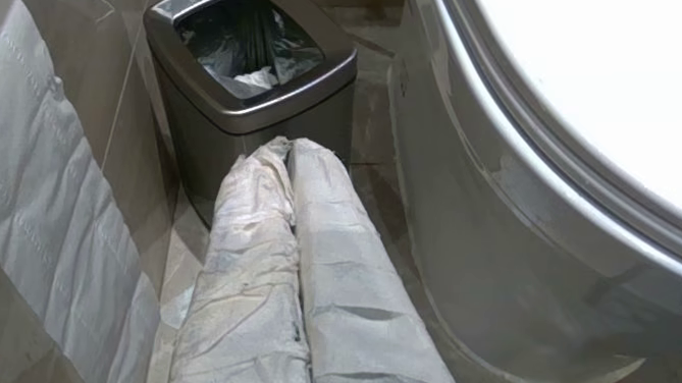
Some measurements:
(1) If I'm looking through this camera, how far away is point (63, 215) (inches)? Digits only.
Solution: 11.8
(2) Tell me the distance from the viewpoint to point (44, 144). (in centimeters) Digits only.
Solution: 27.1
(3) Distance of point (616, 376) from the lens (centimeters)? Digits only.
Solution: 77.6
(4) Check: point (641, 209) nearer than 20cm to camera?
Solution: no
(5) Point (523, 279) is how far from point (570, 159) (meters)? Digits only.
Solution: 0.213
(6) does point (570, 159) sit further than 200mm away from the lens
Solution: yes
